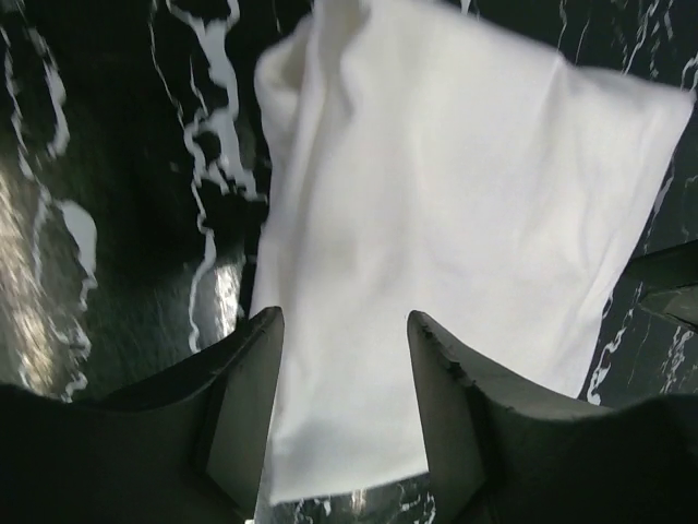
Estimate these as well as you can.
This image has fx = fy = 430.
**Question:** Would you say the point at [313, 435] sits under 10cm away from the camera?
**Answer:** nope

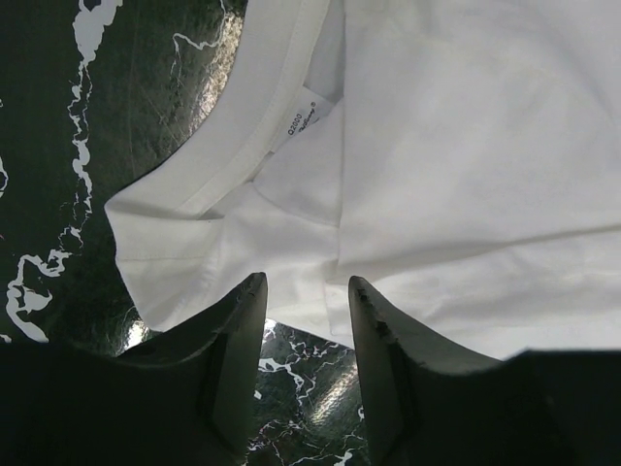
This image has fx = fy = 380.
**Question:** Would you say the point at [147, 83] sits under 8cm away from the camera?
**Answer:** nope

